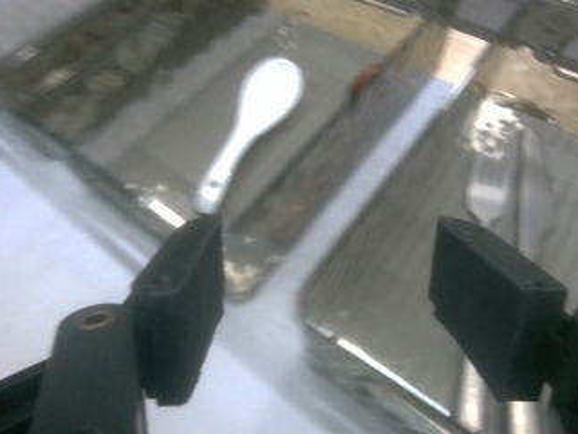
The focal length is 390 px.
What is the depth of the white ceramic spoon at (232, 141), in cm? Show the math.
Real span ~ 12.2 cm
Opposite edges: (195, 192), (292, 61)
Span in pixels = sqrt((292 - 195)**2 + (192 - 61)**2) = 163 px
Distance = focal length * real span / span in pixels = 390 * 12.2 / 163 = 29.2 cm
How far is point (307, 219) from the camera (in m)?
0.240
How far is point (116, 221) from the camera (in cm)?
26.0
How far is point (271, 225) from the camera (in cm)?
19.7
